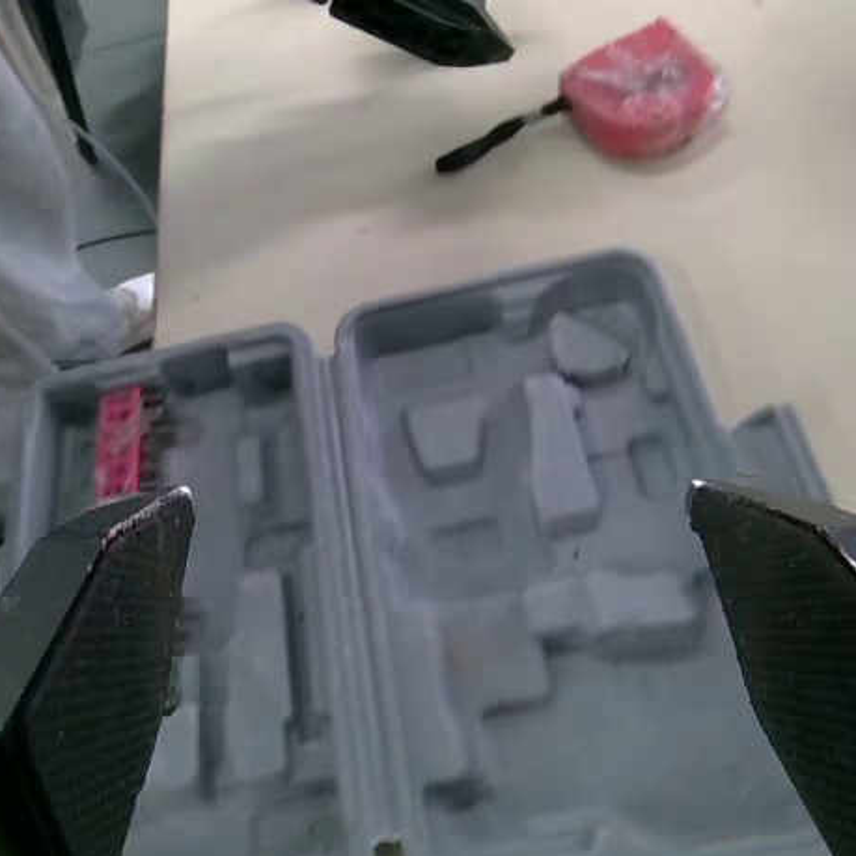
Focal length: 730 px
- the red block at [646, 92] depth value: 30 cm
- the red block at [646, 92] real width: 6 cm
